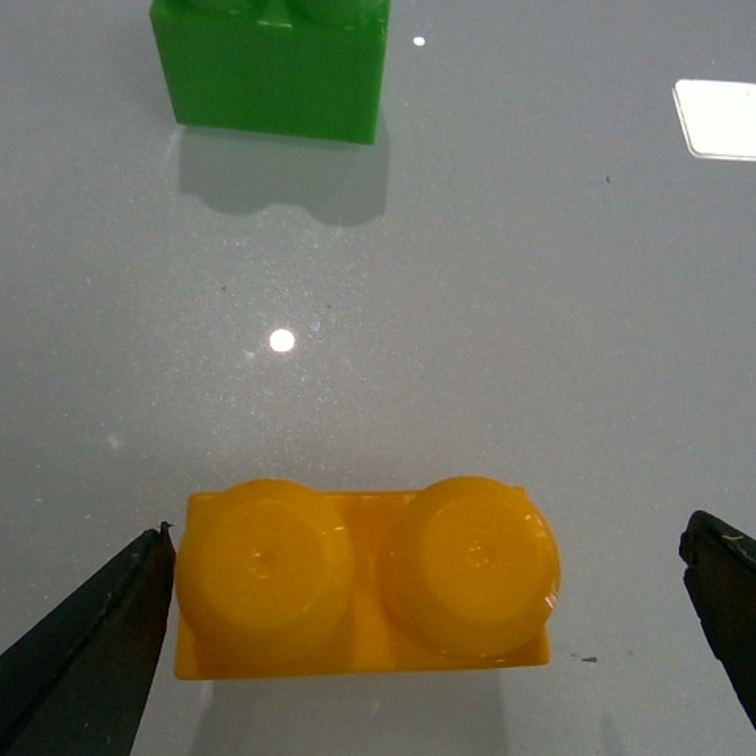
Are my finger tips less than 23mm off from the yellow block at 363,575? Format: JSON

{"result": true}

